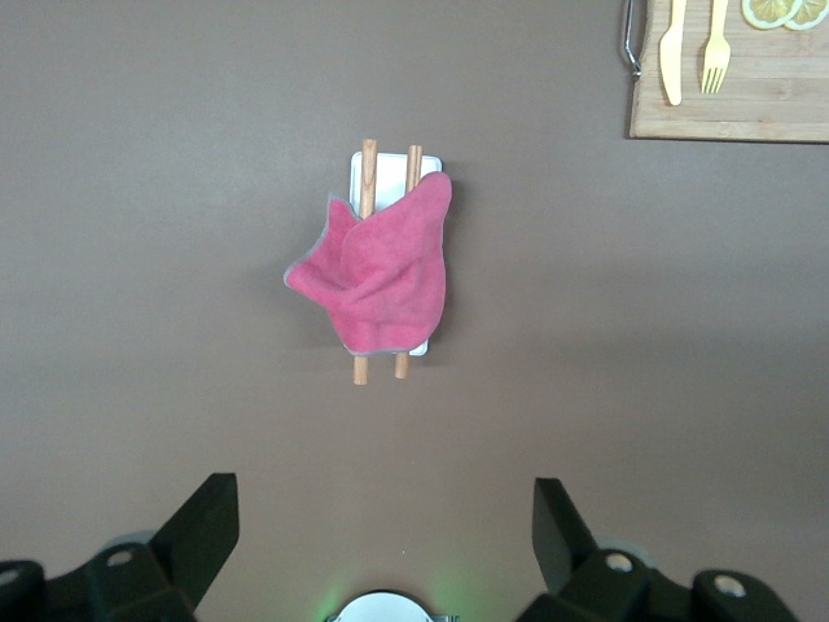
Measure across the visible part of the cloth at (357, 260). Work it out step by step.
Physical size ≈ 15.6 cm
Edges: (303, 257), (444, 266)
Size in the image = sqrt((444 - 303)^2 + (266 - 257)^2) = 141 px
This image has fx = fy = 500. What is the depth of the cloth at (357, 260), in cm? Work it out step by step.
Distance from the camera = focal length * physical size / size in the image = 500 * 15.6 / 141 = 55.3 cm
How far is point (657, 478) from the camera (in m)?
0.661
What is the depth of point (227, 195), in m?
0.605
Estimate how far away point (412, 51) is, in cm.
56.5
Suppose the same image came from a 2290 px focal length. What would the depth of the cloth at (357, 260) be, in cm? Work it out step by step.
Distance from the camera = focal length * physical size / size in the image = 2290 * 15.6 / 141 = 253.4 cm
